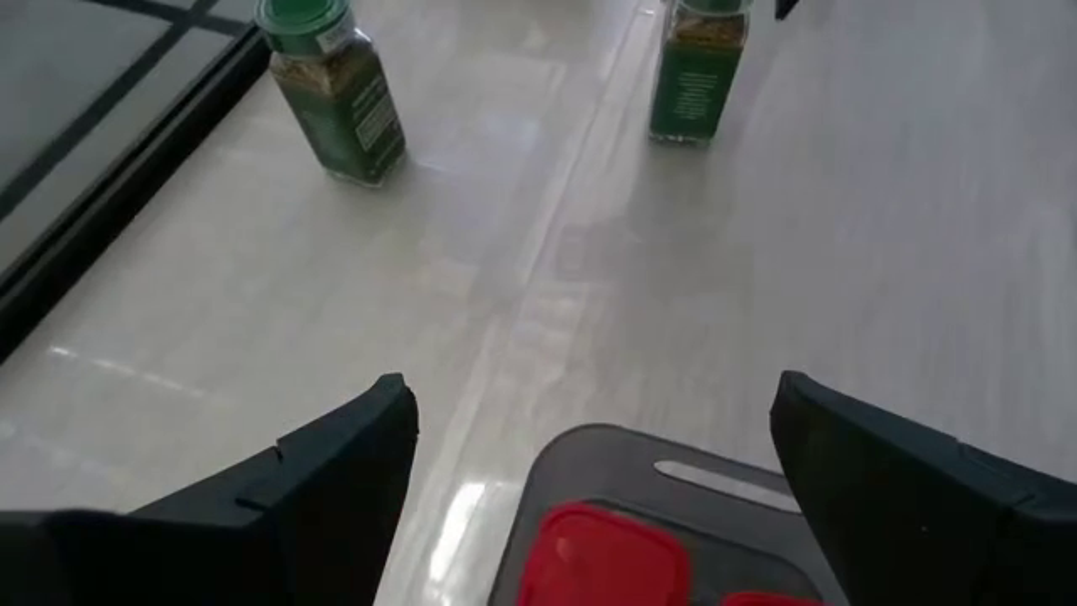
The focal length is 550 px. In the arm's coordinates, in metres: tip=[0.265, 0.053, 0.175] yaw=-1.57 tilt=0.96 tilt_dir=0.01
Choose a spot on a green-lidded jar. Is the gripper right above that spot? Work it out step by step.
Green-lidded jar: pixel (327, 69)
Going straight down, the gripper lands at: (579, 517)
Error right in the picture ≈ -0.122 m
Error up in the picture ≈ 0.211 m
Picture right, in the arm's axes = (cos(yaw), sin(yaw)) = (cos(-1.57), sin(-1.57)) = (0.001, -1.000)
Picture up, in the arm's axes = (-sin(yaw), cos(yaw)) = (1.000, 0.001)
Move = error right * picture right + error up * picture up = -0.122 * (0.001, -1.000) + 0.211 * (1.000, 0.001) = (0.211, 0.122) m
Goal = tip + move = (0.265, 0.053) + (0.211, 0.122) = (0.476, 0.175) m
Length of the move = sqrt(0.211^2 + 0.122^2) = 0.244 m
Lined up (within 0.02 m)? 0.244 >= 0.02, so no
